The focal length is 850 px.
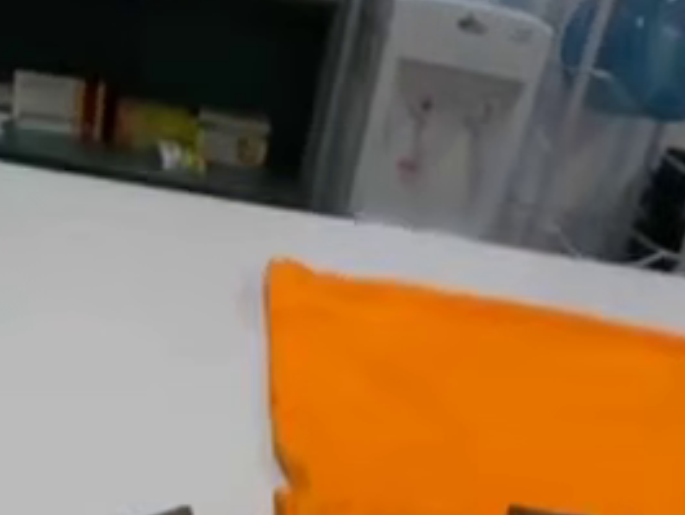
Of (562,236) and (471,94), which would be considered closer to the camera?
(471,94)

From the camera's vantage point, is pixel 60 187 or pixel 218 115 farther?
pixel 218 115

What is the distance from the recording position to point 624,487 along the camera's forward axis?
0.373m

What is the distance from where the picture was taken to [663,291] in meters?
0.628

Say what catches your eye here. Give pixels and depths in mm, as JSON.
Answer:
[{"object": "shirt", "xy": [650, 461], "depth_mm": 398}]

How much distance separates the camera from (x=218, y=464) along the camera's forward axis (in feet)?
1.081

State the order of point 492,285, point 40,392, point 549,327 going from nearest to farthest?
point 40,392 < point 549,327 < point 492,285

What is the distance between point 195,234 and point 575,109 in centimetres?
124.7

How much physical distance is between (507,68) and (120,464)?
4.417 ft

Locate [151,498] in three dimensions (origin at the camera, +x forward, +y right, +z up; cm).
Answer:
(30.3, -7.0, -8.8)

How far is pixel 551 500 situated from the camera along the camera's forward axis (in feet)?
1.149

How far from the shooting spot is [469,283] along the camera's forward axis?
560 millimetres

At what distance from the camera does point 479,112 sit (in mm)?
1582

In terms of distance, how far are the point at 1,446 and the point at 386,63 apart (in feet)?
4.201

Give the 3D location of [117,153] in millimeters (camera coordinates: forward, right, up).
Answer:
(1700, -449, 203)

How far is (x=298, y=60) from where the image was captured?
1835 mm

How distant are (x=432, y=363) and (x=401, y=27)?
113.7 centimetres

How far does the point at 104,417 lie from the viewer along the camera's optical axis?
1.118 ft
